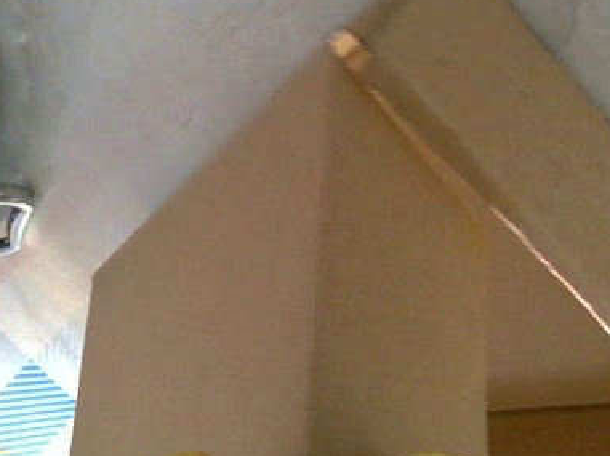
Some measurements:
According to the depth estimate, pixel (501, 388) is 8.6 inches from the camera.
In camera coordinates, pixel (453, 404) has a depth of 4.6 inches.
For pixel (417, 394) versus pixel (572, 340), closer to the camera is pixel (417, 394).
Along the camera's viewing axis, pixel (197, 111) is 8.5 inches out.
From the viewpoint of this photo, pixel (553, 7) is 5.1 inches away.
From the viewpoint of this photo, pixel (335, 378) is 4.0 inches away.
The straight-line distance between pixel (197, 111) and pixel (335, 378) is 5.4 inches.
